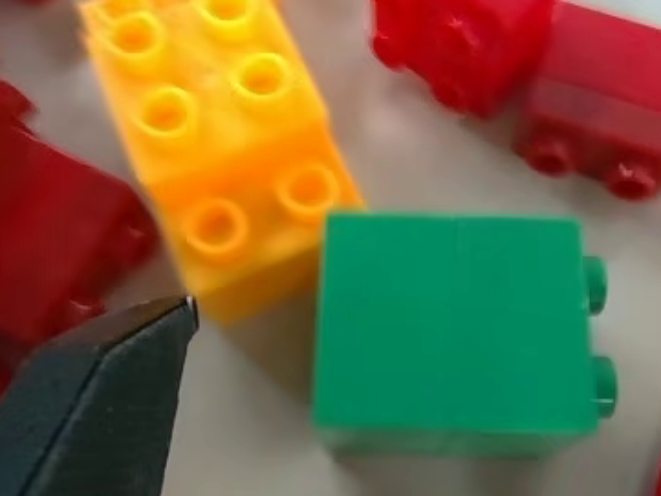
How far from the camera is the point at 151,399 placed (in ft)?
0.280

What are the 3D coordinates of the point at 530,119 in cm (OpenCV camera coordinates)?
(3.7, -2.4, 13.0)

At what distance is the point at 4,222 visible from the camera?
0.123 meters

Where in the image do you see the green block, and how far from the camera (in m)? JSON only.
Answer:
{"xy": [453, 334], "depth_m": 0.099}

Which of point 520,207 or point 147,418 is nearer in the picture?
point 147,418

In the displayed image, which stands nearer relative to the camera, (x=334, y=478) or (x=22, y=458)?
(x=22, y=458)

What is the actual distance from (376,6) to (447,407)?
0.079 meters

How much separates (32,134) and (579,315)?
96 millimetres

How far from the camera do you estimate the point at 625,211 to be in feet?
0.434

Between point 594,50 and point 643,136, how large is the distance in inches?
0.79

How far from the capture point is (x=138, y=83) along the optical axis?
0.391ft

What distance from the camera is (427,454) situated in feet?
0.375

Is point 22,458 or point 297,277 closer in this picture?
point 22,458

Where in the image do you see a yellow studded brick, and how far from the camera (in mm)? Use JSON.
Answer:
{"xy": [209, 121], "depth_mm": 116}

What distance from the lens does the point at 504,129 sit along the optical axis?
0.461 ft

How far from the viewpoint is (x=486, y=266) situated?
0.103 m

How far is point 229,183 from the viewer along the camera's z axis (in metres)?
0.117

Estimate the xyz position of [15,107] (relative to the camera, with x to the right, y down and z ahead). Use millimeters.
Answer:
(-56, -25, 136)

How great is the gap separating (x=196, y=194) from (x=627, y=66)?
0.081m
